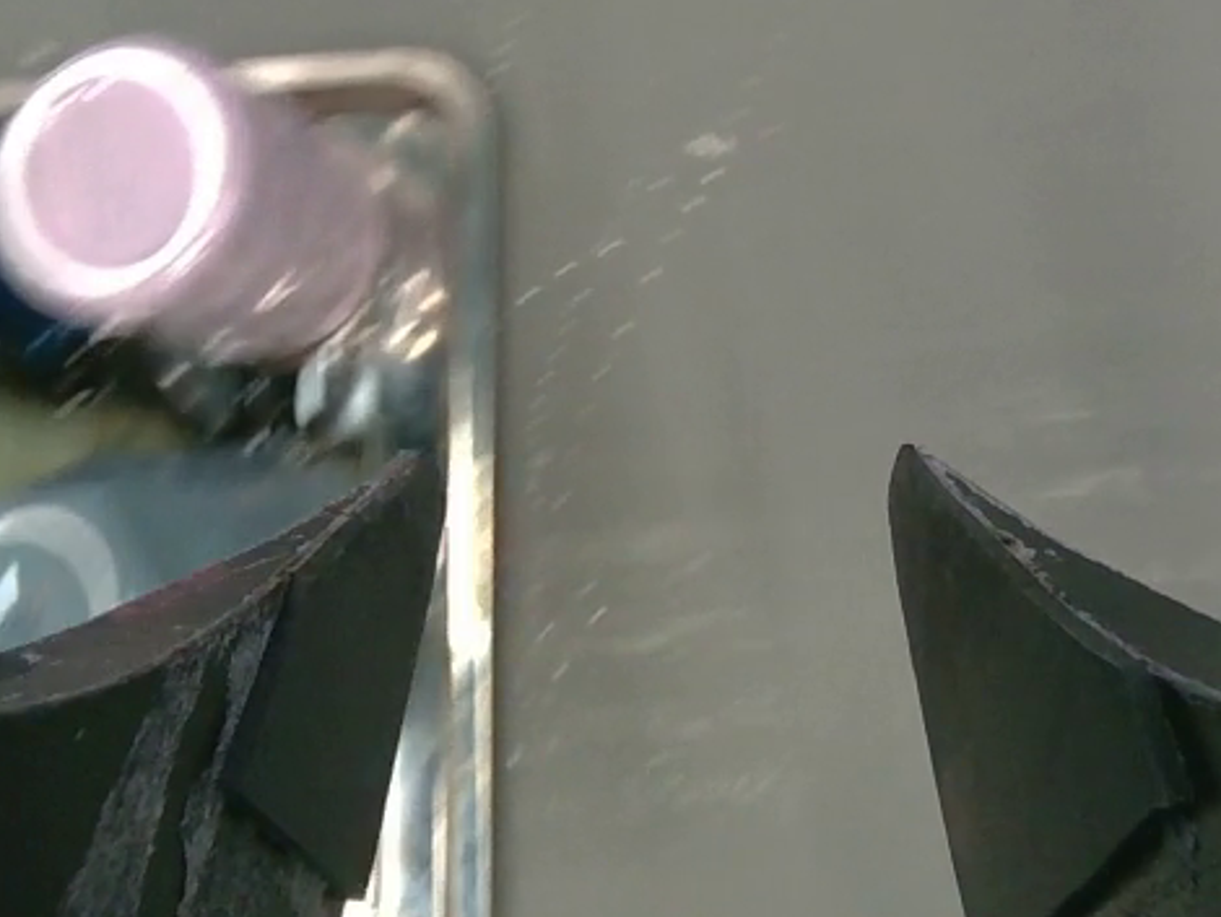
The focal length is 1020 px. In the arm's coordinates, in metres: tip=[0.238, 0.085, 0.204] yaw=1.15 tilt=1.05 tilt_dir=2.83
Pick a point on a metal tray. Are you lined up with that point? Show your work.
Metal tray: at (427, 900)
Spot straight below the gripper: (778, 495)
Gap right in the image ≈ -0.119 m
Gap up in the image ≈ -0.134 m
Image right, in the arm's axes = (cos(yaw), sin(yaw)) = (cos(1.15), sin(1.15)) = (0.408, 0.913)
Image up, in the arm's axes = (-sin(yaw), cos(yaw)) = (-0.913, 0.408)
Move = gap right × image right + gap up × image up = -0.119 × (0.408, 0.913) + (-0.134) × (-0.913, 0.408) = (0.074, -0.163) m
Goal = tip + move = (0.238, 0.085) + (0.074, -0.163) = (0.312, -0.078) m
Distance to move = √(0.074² + (-0.163)²) = 0.179 m
Lined up (within 0.02 m)? 0.179 ≥ 0.02, so no
